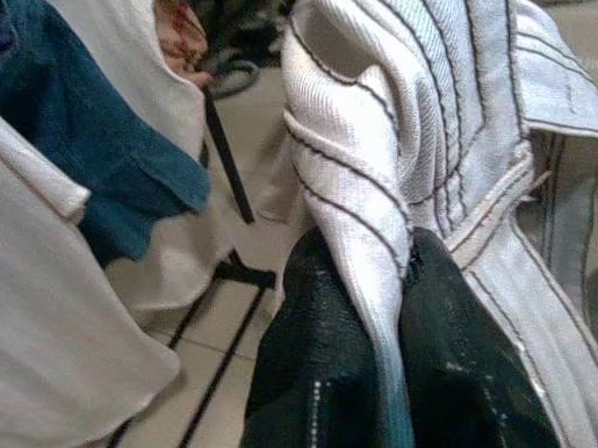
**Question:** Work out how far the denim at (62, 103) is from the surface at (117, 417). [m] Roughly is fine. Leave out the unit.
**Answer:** 0.62

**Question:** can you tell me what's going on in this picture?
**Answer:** a black gripper is pinching a piece of white fabric with dark stitching, with more white and blue cloth and some thin black bars around it.

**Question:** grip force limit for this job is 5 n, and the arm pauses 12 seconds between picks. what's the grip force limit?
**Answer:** 5 n

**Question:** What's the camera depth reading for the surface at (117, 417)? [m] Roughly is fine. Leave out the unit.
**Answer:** 0.92

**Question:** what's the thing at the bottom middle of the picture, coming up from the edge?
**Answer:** it's a pair of black gripper fingers.

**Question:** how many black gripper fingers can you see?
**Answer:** two

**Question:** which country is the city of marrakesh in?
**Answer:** marrakesh is in morocco.

